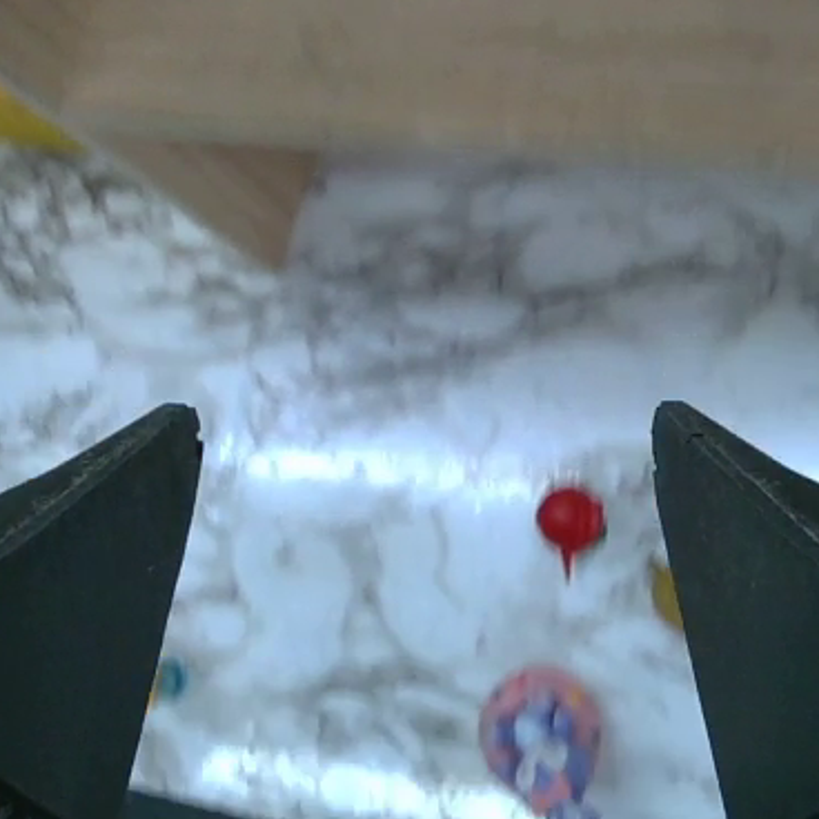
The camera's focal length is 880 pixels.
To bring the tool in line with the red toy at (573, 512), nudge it right.
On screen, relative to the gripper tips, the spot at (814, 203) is higher.
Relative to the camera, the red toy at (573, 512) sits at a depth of 424 millimeters.
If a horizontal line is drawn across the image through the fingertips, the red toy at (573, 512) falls below it.
